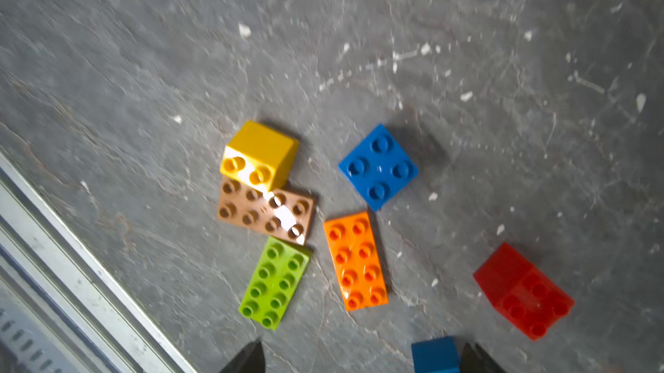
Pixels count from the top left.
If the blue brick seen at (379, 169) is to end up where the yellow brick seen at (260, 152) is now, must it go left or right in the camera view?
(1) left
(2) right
1
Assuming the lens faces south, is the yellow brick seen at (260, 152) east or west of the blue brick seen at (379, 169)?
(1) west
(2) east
2
